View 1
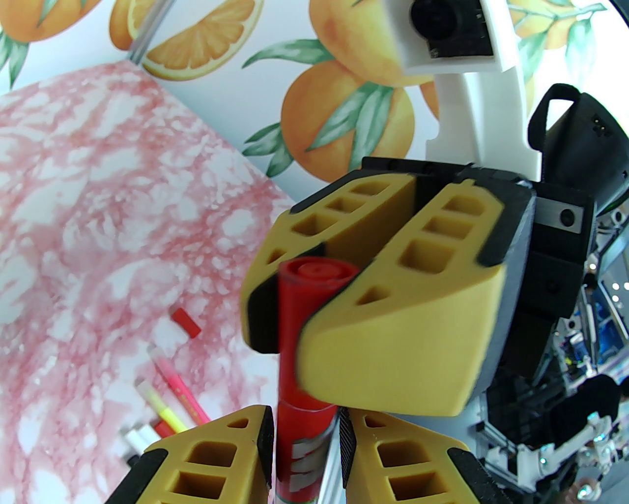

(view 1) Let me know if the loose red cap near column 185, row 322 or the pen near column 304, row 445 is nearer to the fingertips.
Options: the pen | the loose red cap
the pen
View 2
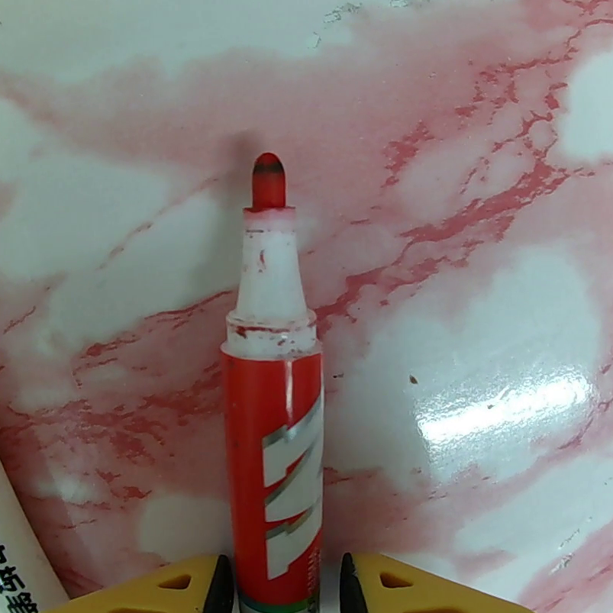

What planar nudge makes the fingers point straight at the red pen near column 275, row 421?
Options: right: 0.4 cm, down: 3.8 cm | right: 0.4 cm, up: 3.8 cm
right: 0.4 cm, up: 3.8 cm
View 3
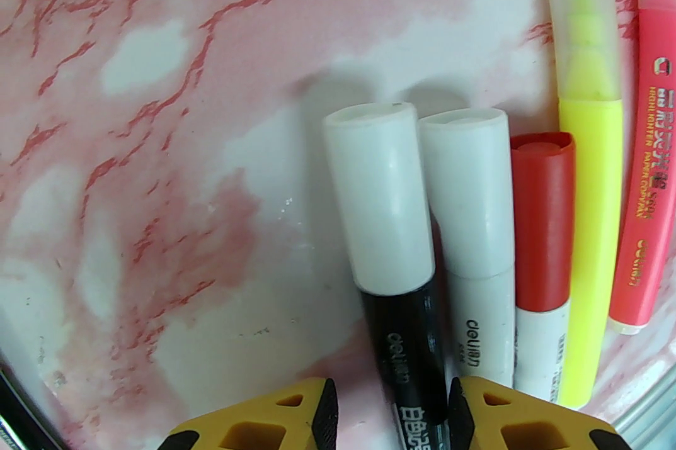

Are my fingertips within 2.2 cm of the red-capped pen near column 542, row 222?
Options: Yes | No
No
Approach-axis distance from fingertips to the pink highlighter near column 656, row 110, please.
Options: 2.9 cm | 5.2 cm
2.9 cm
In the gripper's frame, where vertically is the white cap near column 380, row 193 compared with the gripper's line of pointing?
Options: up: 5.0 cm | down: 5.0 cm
up: 5.0 cm
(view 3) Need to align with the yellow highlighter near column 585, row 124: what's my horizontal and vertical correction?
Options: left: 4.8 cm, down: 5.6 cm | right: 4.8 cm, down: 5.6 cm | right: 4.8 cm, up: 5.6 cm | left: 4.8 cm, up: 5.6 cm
right: 4.8 cm, up: 5.6 cm
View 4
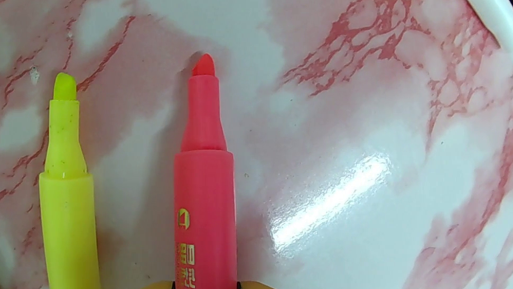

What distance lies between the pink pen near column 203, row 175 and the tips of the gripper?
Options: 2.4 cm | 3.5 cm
3.5 cm
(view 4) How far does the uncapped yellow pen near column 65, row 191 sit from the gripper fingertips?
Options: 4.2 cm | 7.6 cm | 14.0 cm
4.2 cm
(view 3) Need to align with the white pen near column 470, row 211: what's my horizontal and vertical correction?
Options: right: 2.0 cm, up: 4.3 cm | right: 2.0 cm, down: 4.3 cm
right: 2.0 cm, up: 4.3 cm
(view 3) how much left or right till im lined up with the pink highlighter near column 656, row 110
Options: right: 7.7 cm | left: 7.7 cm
right: 7.7 cm
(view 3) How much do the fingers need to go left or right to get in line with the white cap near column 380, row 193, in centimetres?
right: 0.3 cm
